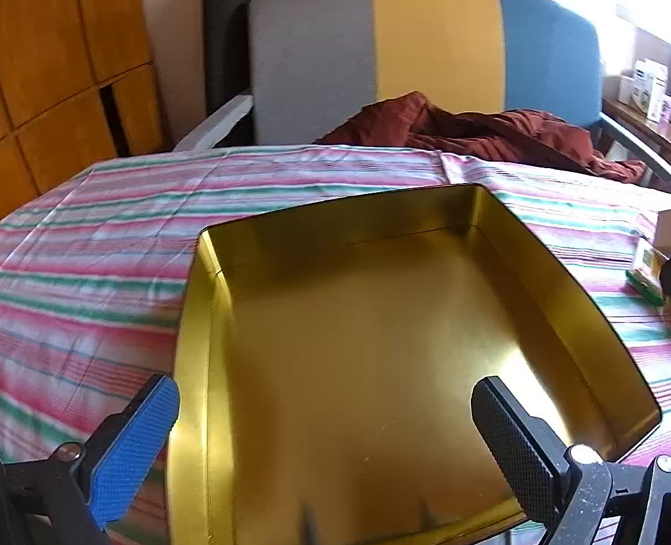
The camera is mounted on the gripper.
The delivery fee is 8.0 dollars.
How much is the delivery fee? 8.0 dollars
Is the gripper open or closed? It is open.
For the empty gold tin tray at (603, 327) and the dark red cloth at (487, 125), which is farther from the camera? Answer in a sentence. Measured from the camera, the farther of the empty gold tin tray at (603, 327) and the dark red cloth at (487, 125) is the dark red cloth.
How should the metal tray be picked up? Grip it firmly by one of its raised walls and lift slowly, keeping it level.
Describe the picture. A shiny gold tray sits on a table with a striped cloth, with gripper fingers in front and a chair with a dark red cloth behind.
